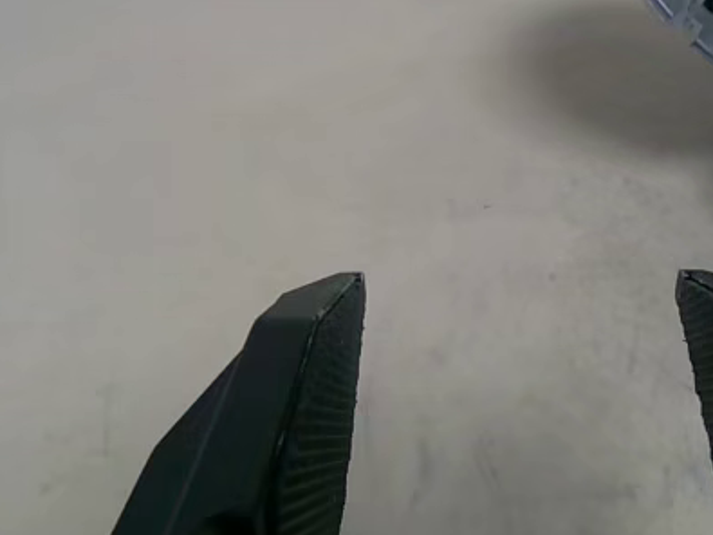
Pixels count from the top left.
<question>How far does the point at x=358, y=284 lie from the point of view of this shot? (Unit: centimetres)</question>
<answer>11.7 centimetres</answer>
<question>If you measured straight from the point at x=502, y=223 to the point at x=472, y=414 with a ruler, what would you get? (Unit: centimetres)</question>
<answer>5.9 centimetres</answer>
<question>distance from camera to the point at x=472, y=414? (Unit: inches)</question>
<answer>6.3 inches</answer>
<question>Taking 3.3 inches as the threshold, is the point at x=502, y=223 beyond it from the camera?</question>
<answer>Yes</answer>
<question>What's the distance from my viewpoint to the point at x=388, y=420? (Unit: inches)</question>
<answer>6.4 inches</answer>
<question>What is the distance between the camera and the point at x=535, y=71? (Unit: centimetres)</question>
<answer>23.4 centimetres</answer>
